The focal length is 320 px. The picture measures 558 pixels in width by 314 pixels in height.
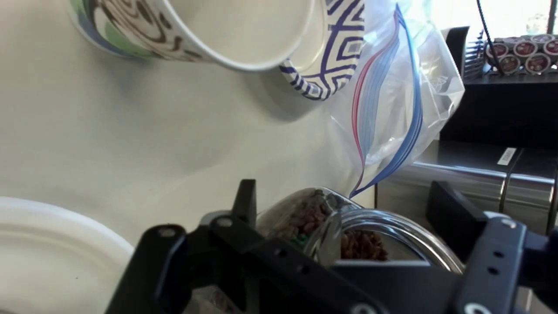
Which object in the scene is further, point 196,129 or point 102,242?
point 196,129

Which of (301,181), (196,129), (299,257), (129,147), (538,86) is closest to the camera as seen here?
(299,257)

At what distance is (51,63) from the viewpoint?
0.174 metres

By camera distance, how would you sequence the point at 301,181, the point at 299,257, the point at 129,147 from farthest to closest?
the point at 301,181 → the point at 129,147 → the point at 299,257

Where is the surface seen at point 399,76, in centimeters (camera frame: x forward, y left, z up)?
(35.0, -12.9, 9.0)

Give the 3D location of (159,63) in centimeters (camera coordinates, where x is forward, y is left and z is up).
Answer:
(21.8, 8.3, 6.4)

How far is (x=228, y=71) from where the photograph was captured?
0.263 m

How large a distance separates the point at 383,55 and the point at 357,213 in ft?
0.691

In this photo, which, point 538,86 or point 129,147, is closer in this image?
point 129,147

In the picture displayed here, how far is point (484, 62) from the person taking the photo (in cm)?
85.7

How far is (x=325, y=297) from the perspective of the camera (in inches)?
2.83

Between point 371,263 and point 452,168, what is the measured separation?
0.428 m

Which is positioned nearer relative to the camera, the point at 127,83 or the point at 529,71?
the point at 127,83

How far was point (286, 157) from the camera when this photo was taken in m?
0.332

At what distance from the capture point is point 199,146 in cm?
25.1

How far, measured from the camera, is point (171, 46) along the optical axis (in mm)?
127

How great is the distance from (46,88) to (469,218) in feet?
0.709

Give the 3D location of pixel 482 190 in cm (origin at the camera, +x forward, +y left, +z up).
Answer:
(42.3, -26.5, -4.3)

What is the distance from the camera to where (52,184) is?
0.182 metres

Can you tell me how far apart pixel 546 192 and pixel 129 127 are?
1.491ft

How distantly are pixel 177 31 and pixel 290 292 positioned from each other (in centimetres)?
9.1

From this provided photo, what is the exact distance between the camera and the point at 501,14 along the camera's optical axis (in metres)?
1.041

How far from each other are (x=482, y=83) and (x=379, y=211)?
595 mm
